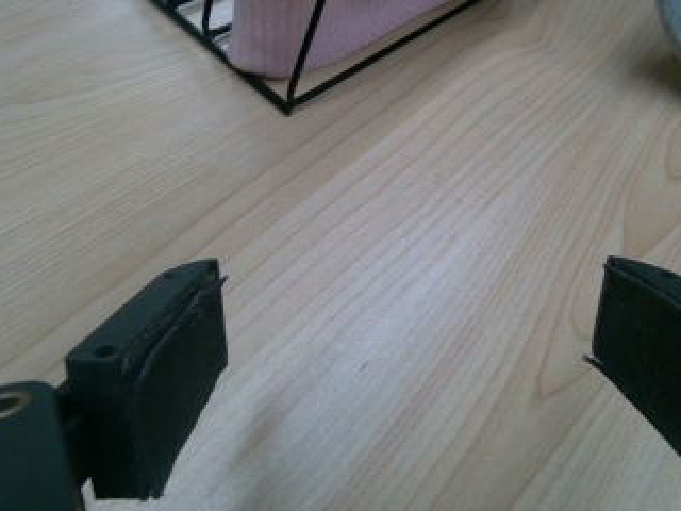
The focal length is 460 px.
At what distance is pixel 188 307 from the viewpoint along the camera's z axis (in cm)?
7.9

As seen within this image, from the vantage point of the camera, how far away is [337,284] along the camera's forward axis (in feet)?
0.545

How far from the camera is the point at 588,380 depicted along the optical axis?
0.495 ft

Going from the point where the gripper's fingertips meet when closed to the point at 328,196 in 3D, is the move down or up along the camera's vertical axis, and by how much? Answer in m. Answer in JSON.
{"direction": "up", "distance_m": 0.031}

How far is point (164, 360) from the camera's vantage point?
71mm

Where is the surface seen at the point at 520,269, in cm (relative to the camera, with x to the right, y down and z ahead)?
(6.8, 0.5, 17.2)

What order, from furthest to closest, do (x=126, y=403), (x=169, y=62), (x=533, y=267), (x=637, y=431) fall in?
(x=169, y=62) > (x=533, y=267) > (x=637, y=431) > (x=126, y=403)

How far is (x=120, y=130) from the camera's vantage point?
0.649ft

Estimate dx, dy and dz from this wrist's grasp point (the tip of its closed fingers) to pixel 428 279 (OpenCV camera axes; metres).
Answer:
(0.018, 0.001, 0.055)

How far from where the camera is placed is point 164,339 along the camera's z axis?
72mm

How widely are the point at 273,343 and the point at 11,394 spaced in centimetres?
9.4

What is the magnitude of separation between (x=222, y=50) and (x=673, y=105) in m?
0.226

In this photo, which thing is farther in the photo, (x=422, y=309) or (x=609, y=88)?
(x=609, y=88)

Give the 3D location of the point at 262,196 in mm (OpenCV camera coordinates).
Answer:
(-30, -23, 184)

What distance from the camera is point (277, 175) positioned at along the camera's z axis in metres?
0.190

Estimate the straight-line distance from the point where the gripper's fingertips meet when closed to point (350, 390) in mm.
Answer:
50

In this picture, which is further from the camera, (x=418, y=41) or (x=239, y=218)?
(x=418, y=41)

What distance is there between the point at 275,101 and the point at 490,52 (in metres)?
0.118

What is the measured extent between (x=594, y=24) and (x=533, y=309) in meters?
0.195

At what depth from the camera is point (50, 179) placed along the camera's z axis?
183mm

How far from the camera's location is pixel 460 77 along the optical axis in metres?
0.227

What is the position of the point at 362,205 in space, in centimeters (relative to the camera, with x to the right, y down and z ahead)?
(0.9, -2.0, 18.4)

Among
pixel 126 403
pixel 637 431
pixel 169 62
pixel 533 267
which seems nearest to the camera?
pixel 126 403

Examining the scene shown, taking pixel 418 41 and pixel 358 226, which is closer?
pixel 358 226

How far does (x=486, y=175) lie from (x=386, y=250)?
59mm

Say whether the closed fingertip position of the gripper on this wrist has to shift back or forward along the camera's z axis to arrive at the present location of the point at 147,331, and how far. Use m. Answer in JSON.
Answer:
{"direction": "back", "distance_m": 0.044}

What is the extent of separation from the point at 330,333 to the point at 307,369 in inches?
0.57
